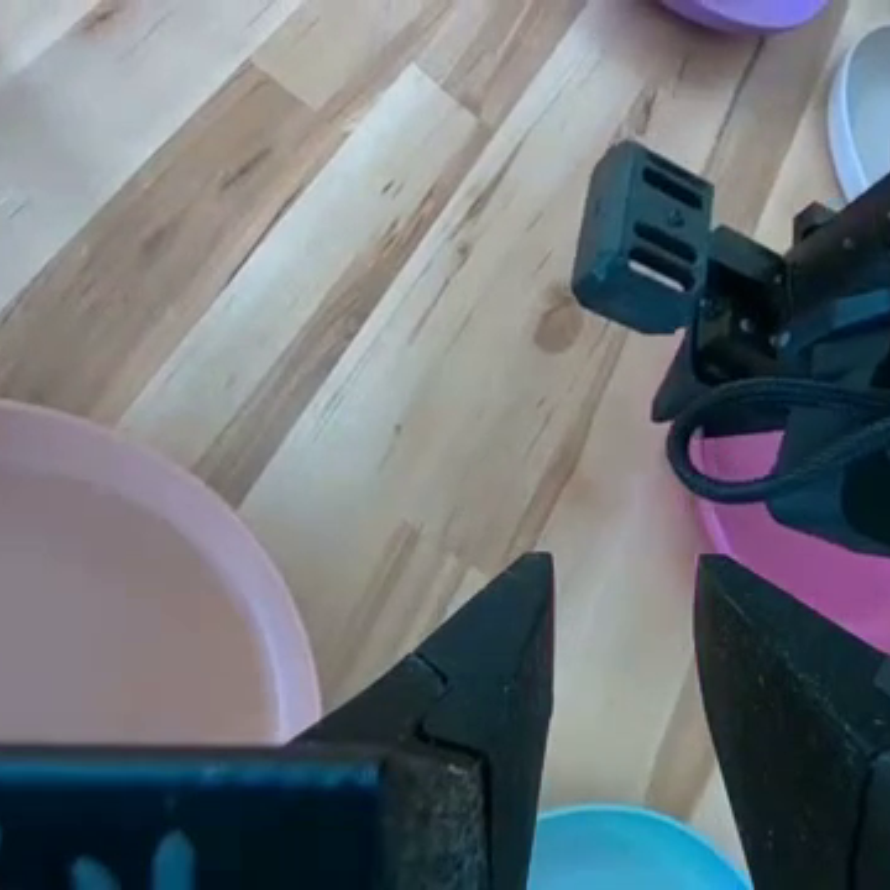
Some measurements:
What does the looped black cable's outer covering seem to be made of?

Braided fabric

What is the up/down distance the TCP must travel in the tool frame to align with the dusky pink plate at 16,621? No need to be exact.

65 mm down.

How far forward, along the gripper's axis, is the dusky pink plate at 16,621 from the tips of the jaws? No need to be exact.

95 mm.

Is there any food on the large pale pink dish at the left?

No

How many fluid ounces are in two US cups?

16 fluid ounces

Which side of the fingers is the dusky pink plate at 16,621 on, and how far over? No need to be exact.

163 mm to the left.

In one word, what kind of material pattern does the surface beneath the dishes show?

Wood

